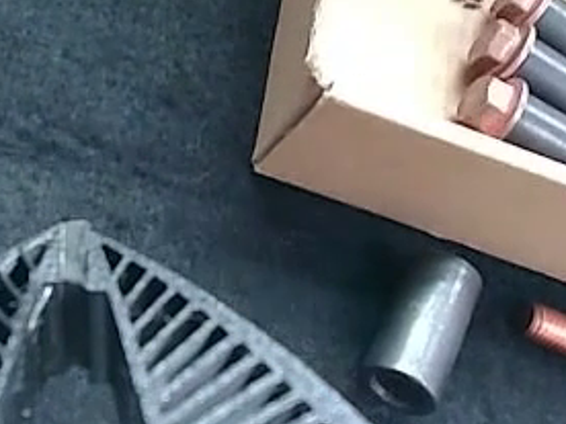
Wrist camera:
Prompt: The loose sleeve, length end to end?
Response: 1.5 inches

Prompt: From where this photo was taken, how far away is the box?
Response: 8.1 inches

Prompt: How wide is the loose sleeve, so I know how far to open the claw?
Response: 0.7 inches

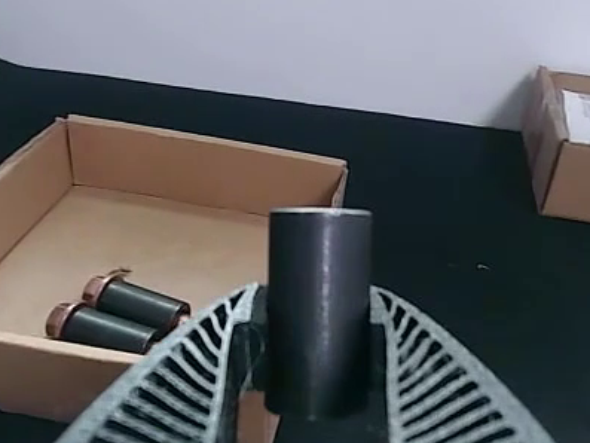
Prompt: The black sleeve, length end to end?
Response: 1.5 inches

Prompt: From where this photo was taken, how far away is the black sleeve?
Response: 4.7 inches

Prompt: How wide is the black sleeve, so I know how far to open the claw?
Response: 0.7 inches

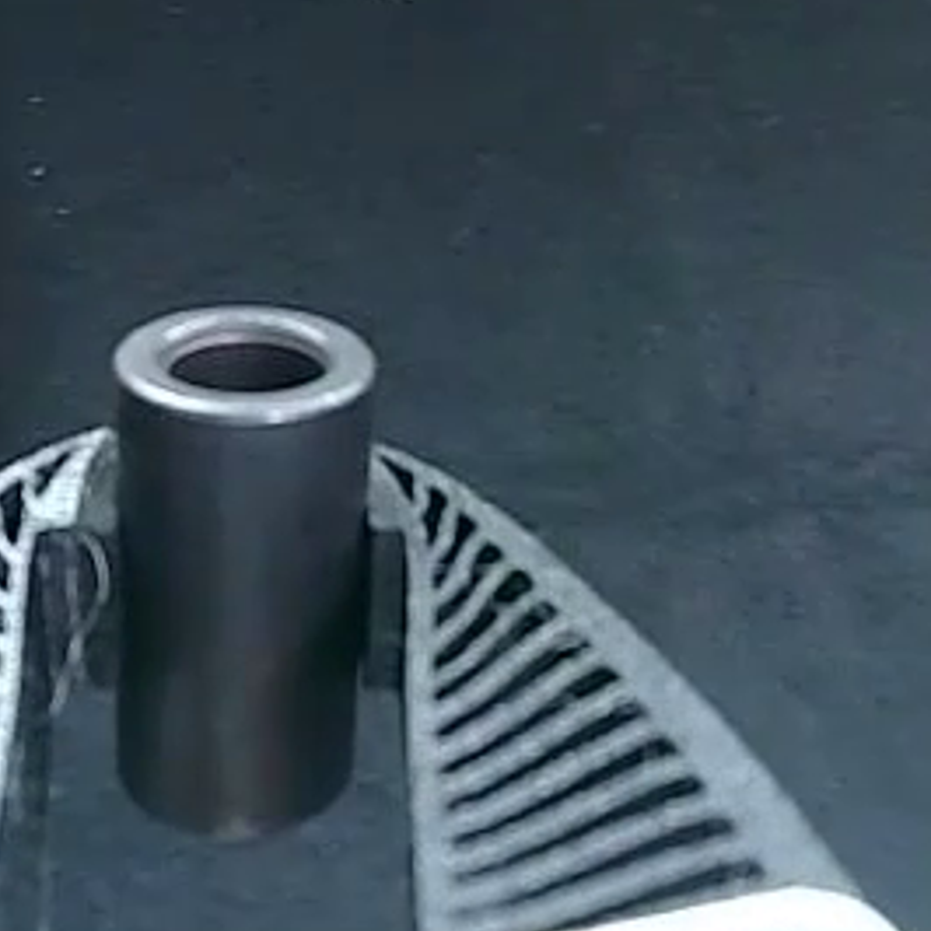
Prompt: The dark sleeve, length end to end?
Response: 1.6 inches

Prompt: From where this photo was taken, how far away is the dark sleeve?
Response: 4.7 inches

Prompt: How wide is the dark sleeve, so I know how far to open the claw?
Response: 0.8 inches

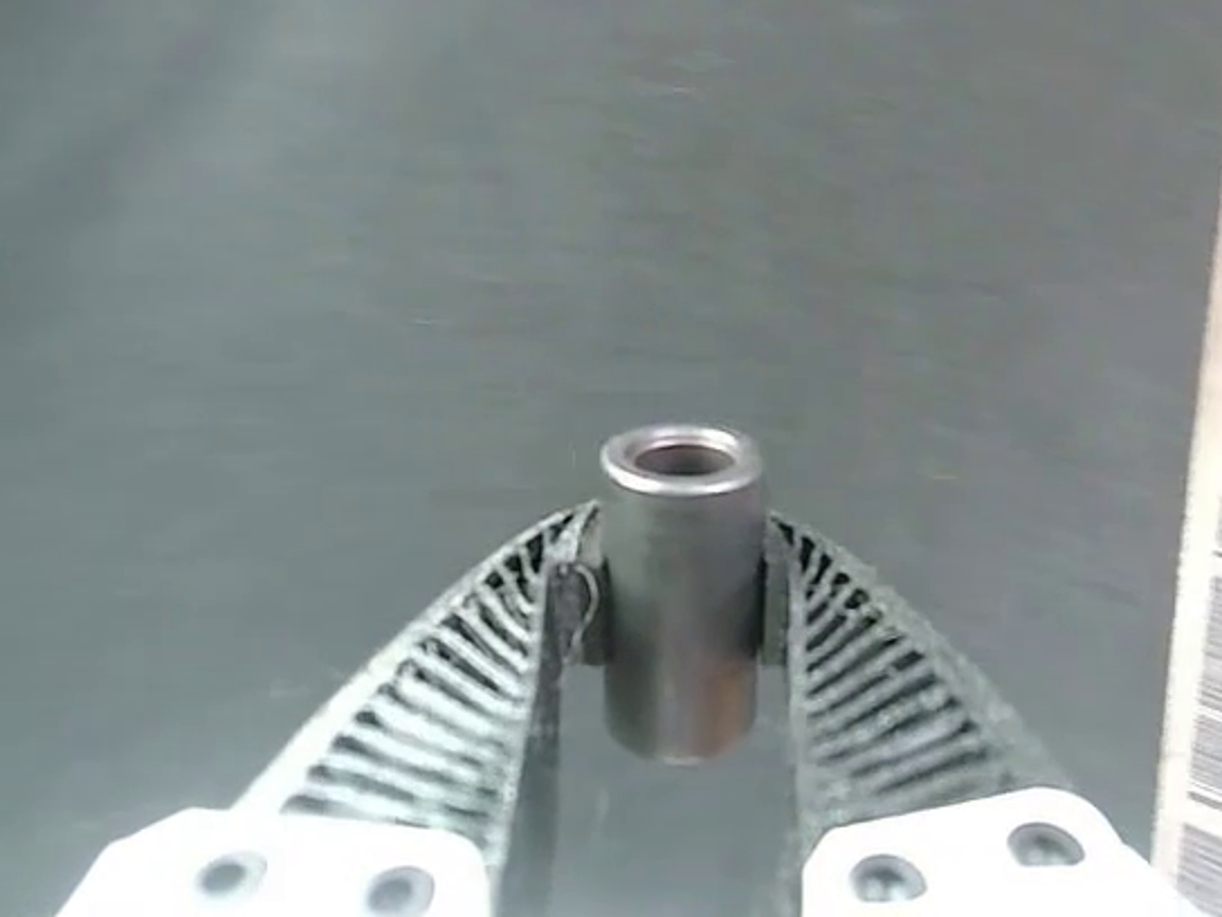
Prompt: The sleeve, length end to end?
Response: 1.6 inches

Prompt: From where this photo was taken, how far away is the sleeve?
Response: 4.7 inches

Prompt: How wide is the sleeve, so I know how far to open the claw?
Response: 0.8 inches

